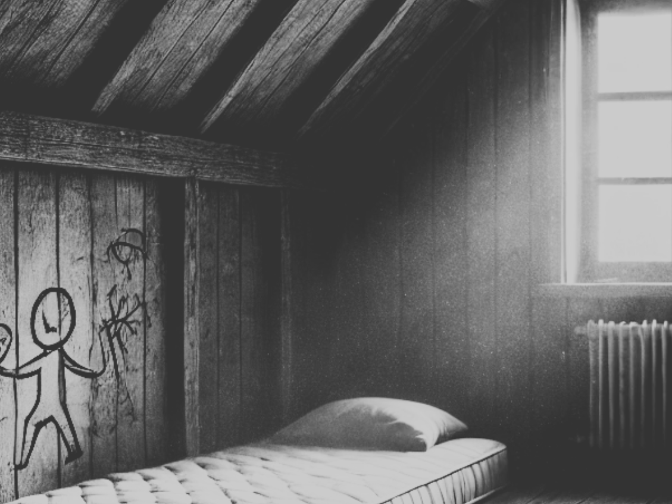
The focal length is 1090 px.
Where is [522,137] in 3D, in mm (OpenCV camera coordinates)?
(916, -560, 5309)

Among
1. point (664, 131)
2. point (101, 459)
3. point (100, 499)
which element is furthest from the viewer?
point (664, 131)

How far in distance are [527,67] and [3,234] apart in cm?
270

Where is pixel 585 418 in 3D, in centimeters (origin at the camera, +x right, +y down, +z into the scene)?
(119, 79, 516)

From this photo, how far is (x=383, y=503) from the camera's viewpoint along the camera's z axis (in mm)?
3729

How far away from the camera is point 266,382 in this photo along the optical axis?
5253 mm

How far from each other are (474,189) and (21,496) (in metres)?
2.63

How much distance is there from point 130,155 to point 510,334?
6.96ft

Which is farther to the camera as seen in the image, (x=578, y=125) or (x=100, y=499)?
(x=578, y=125)

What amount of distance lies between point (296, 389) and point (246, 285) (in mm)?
698

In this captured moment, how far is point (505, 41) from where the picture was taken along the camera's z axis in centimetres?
535

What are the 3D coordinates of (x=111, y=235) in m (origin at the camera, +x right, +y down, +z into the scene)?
(-0.87, -0.06, 4.30)

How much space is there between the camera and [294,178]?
5.26 meters

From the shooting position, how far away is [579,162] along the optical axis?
5.32 metres

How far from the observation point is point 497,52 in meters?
5.36

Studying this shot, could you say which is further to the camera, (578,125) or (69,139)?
(578,125)

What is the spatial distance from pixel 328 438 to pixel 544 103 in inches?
75.9

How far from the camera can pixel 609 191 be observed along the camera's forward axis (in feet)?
17.3

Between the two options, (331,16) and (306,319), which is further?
(306,319)

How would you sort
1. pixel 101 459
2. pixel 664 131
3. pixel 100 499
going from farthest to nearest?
pixel 664 131
pixel 101 459
pixel 100 499

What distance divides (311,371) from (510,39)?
1942 mm

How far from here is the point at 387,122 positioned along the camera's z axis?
218 inches

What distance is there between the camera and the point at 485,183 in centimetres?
539
